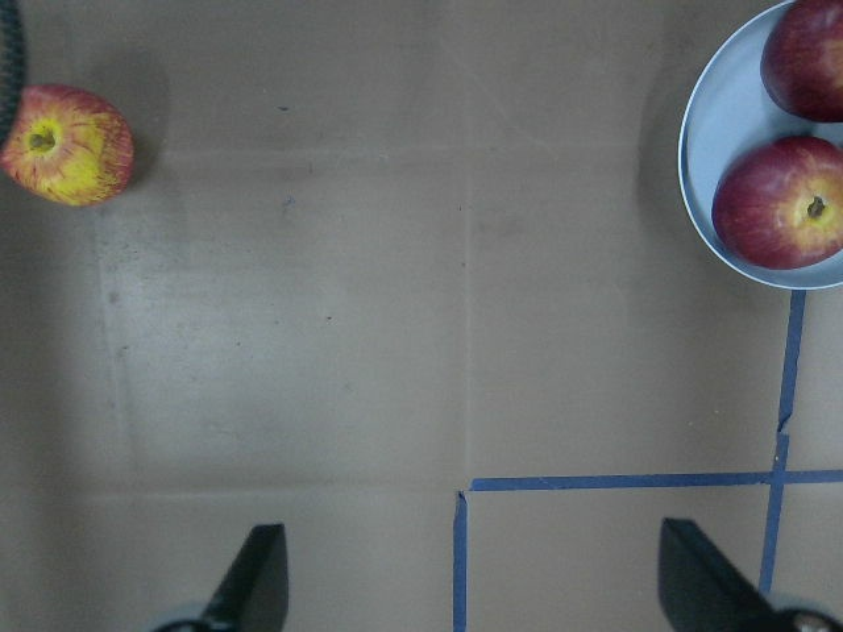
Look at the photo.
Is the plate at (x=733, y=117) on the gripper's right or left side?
right

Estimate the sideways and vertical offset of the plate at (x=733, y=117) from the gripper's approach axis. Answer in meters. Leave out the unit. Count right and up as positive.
(0.187, 0.165)

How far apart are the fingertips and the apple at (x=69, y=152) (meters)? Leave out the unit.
0.318

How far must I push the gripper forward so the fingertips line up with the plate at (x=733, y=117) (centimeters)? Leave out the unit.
24.9

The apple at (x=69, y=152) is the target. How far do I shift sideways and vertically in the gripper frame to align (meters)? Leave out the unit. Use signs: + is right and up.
(-0.212, 0.133)

